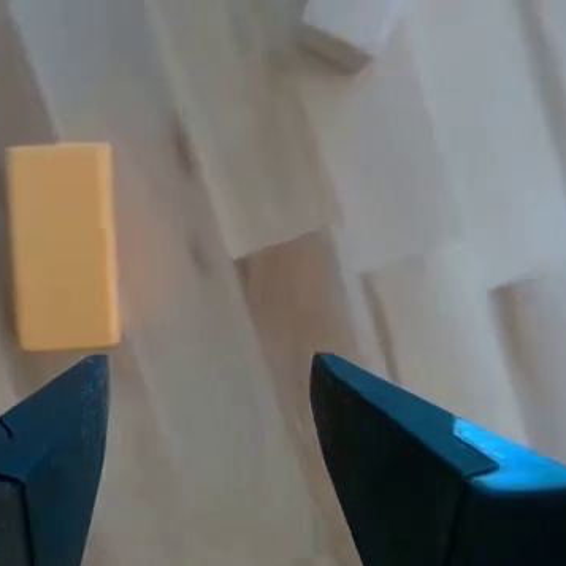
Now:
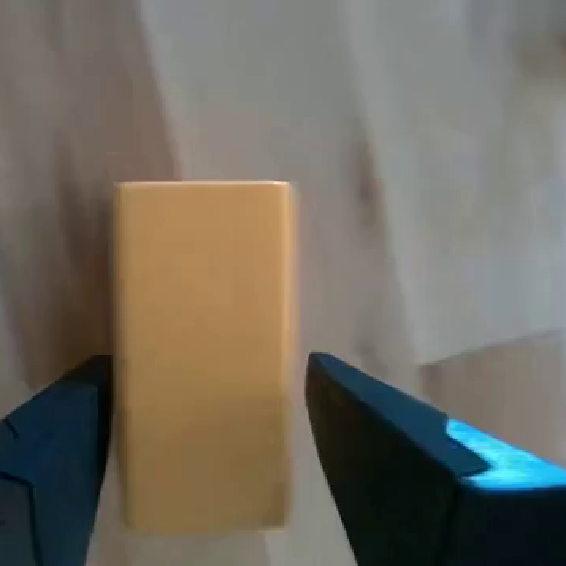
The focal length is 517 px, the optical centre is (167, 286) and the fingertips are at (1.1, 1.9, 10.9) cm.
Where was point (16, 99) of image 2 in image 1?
out of view
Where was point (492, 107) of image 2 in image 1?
[258, 87]
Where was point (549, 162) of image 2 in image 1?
[300, 120]
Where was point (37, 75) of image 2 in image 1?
out of view
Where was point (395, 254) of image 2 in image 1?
[207, 184]
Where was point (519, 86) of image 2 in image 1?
[273, 73]
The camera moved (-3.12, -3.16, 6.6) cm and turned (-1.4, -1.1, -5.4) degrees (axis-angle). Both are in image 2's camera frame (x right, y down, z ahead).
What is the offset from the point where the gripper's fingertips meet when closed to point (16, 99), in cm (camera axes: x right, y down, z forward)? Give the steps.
Same point in image 1: out of view, so can't triangulate
Depth: about 10.8 cm
Right of the camera = (x - centre x) * depth / focal length = (16 - 167) * 10.8 / 517 = -3.2 cm
Down from the camera = (y - centre y) * depth / focal length = (99 - 286) * 10.8 / 517 = -3.9 cm
From the fingertips = (right, down, depth) - fingertips = (-3.2, -3.9, 10.8) - (1.1, 1.9, 10.9) = (-4.3, -5.8, -0.1) cm
Between the fingers? no
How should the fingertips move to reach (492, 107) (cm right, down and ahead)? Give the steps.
Same point in image 1: (258, 87)
Lens distortion: small
With the camera's turn undone = (258, 87) rotated by (1.4, 1.1, 5.4) degrees = (288, 82)
Shift in x = 288 - 492 = -204 px
Pixels from centre = 288 - 167 = 121 px
Depth = (focal length * move right - pixels from centre * move ahead) / shift = (517 * (-3.12) - 121 * 6.6) / (-204) = (-1613.04 - 798.6) / (-204) = -2411.64 / (-204) = 11.8 cm
Right of the camera = (x - centre x) * depth / focal length = (492 - 167) * 11.8 / 517 = 7.4 cm
Down from the camera = (y - centre y) * depth / focal length = (107 - 286) * 11.8 / 517 = -4.1 cm
From the fingertips = (right, down, depth) - fingertips = (7.4, -4.1, 11.8) - (1.1, 1.9, 10.9) = (6.3, -6.0, 0.9) cm
Between the fingers? no
